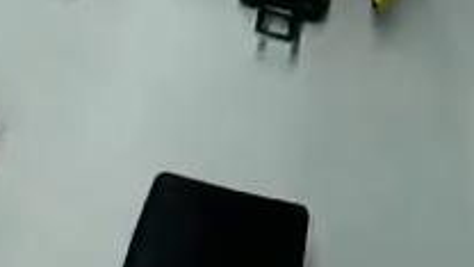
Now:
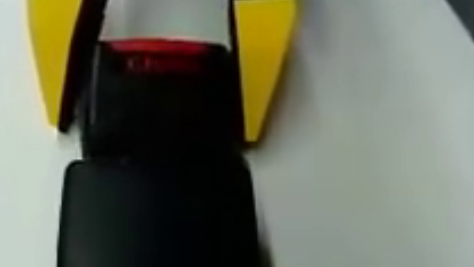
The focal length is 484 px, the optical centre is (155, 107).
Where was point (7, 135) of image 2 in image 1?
[123, 134]
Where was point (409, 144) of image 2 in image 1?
[471, 243]
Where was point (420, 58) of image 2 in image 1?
out of view
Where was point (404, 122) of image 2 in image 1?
[473, 222]
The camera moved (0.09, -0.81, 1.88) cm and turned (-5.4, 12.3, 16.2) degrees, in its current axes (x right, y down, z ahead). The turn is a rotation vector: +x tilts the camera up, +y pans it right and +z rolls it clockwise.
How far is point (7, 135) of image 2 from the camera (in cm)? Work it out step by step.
In image 1: (123, 134)
Lens distortion: small
Without the rotation = (123, 134) rotated by (5.4, -12.3, -16.2) degrees = (20, 112)
Parallax in y = 112 - 135 = -23 px
Pixels from centre = 112 - 107 = 5 px
Depth = (focal length * move down - pixels from centre * move ahead) / parallax = (484 * (-0.81) - 5 * 1.88) / (-23) = (-392.04 - 9.4) / (-23) = -401.44 / (-23) = 17.5 cm
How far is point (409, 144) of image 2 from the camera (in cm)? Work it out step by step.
In image 1: (471, 243)
Lens distortion: too large to triangulate
Depth by eye ≈ 16.4 cm
